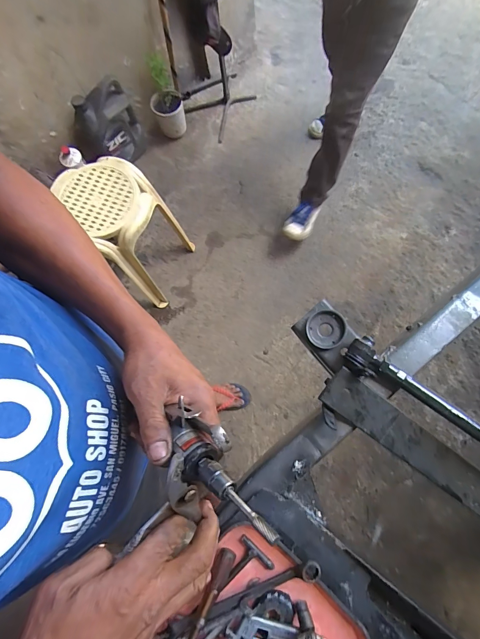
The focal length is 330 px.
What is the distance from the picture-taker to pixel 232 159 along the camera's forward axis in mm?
1547

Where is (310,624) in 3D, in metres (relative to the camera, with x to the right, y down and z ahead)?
(0.107, 0.461, 0.453)

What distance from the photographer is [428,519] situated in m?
1.03

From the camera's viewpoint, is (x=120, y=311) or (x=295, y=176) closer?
(x=120, y=311)

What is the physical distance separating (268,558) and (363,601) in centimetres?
17.1

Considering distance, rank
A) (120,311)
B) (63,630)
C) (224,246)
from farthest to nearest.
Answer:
(224,246) > (120,311) > (63,630)

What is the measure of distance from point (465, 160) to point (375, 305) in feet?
2.76

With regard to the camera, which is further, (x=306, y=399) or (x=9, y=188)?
(x=306, y=399)

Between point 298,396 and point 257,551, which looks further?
point 298,396

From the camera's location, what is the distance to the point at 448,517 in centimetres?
102.8

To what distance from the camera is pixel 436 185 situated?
1.45 m

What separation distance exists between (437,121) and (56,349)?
185.8cm

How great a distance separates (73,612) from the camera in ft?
0.70

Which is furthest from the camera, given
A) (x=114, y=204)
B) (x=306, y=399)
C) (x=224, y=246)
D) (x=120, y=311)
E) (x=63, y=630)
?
(x=224, y=246)

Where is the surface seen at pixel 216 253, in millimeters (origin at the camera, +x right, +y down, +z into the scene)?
(-92, -272, 1430)

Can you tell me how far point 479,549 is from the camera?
990 millimetres

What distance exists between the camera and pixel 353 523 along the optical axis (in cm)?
106.3

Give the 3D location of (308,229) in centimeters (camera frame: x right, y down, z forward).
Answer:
(27.5, -34.9, 132.1)

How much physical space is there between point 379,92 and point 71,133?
1.36 m

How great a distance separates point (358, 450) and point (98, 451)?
3.629ft

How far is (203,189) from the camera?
1530 millimetres

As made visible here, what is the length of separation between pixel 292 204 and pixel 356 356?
113.0 cm

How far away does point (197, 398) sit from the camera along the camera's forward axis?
29.2 cm
